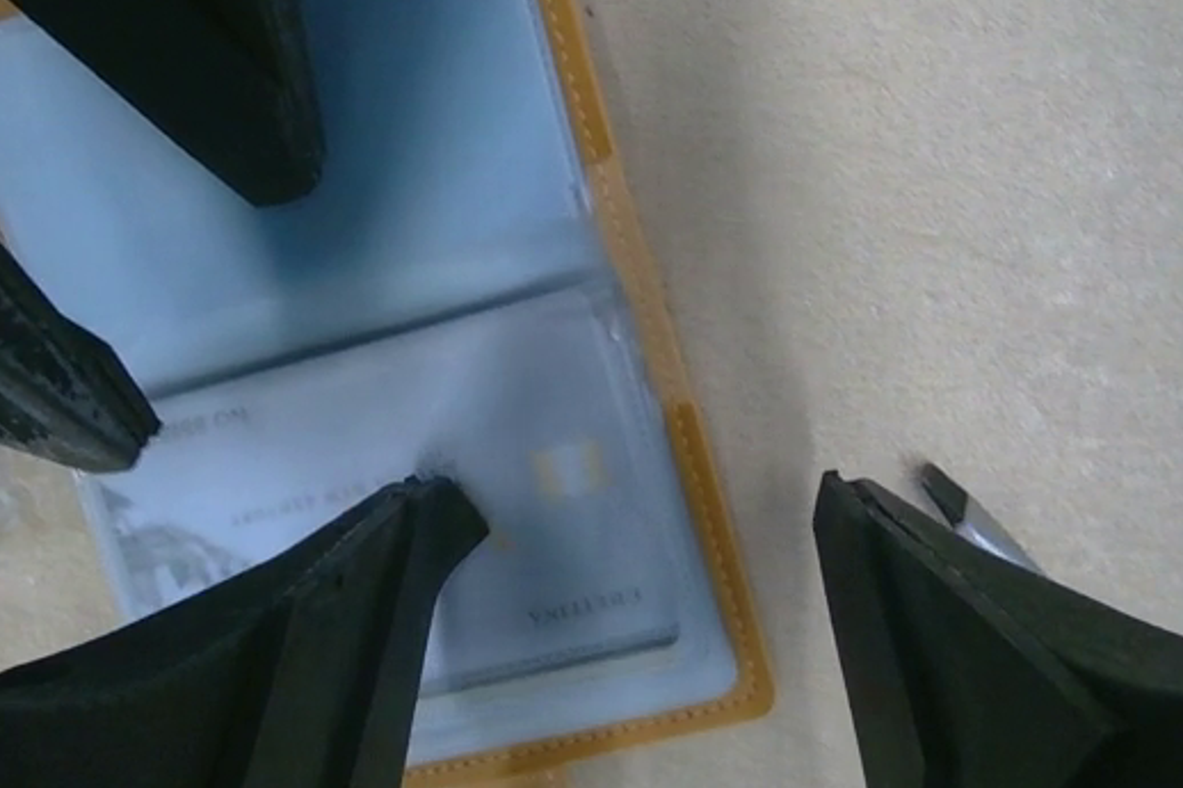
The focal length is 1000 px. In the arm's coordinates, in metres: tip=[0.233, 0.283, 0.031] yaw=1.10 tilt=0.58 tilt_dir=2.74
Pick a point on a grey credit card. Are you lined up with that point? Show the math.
Grey credit card: pixel (494, 398)
Where the gripper would land: (632, 452)
Offset right in the picture ~ -0.021 m
Offset up in the picture ~ 0.007 m
Picture right, in the arm's axes = (cos(yaw), sin(yaw)) = (cos(1.10), sin(1.10)) = (0.454, 0.891)
Picture up, in the arm's axes = (-sin(yaw), cos(yaw)) = (-0.891, 0.454)
Move = offset right * picture right + offset up * picture up = -0.021 * (0.454, 0.891) + 0.007 * (-0.891, 0.454) = (-0.016, -0.016) m
Goal = tip + move = (0.233, 0.283) + (-0.016, -0.016) = (0.217, 0.267) m
Length of the move = sqrt((-0.016)**2 + (-0.016)**2) = 0.023 m
Lined up (within 0.02 m)? 0.023 >= 0.02, so no
